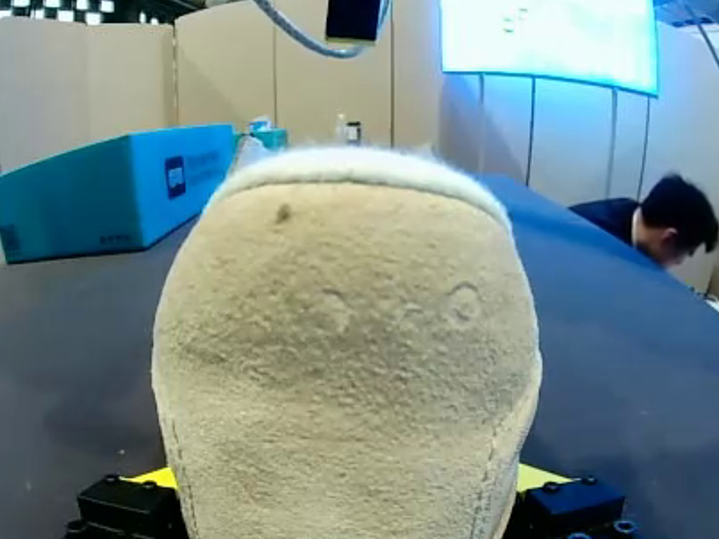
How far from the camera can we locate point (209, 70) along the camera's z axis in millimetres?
2282

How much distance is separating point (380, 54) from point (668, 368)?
7.342 ft

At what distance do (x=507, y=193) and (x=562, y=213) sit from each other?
15.6cm

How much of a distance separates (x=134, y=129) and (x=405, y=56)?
1.857m

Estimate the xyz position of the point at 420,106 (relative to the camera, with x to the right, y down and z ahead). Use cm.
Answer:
(35.0, -95.8, 204.1)

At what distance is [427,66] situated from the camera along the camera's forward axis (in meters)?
1.935

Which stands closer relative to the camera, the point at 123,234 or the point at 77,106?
the point at 123,234

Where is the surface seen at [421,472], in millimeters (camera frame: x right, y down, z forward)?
(9, 28, 46)

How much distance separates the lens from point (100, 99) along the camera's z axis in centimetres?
186.5

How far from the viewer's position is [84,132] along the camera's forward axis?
1.820m

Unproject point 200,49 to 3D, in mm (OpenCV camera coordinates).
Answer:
(-1120, -1637, 2231)

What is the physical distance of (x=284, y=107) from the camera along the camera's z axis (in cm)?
227.9

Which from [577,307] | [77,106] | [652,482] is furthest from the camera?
[77,106]

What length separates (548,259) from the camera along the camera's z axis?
373 mm

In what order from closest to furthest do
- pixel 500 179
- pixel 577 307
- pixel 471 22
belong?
pixel 577 307 → pixel 500 179 → pixel 471 22

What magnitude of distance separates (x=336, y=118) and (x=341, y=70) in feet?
1.034

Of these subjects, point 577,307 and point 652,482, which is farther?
point 577,307

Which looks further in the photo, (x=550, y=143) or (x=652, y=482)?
(x=550, y=143)

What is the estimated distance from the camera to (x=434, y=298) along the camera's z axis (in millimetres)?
46

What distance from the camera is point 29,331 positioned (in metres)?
0.227

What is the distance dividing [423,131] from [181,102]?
1.775 metres

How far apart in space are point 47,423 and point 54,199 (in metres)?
0.363

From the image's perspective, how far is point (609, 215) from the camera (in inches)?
35.45
